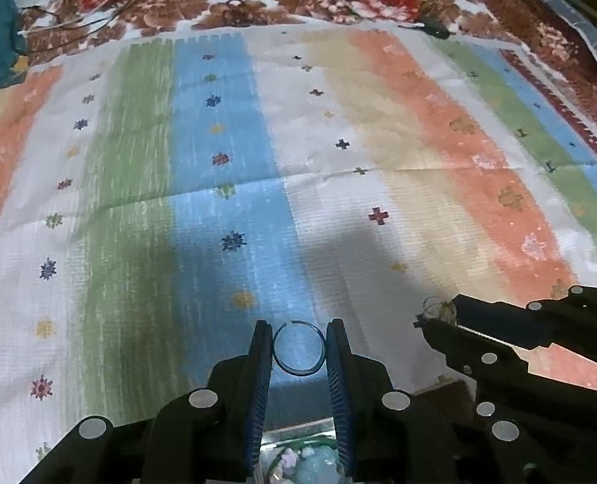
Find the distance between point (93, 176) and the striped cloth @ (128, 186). 52mm
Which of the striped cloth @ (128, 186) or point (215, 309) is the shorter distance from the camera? point (215, 309)
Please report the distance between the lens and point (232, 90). 463mm
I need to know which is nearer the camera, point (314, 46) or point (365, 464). point (365, 464)
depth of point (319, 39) 577mm
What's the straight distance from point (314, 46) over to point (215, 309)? 486mm
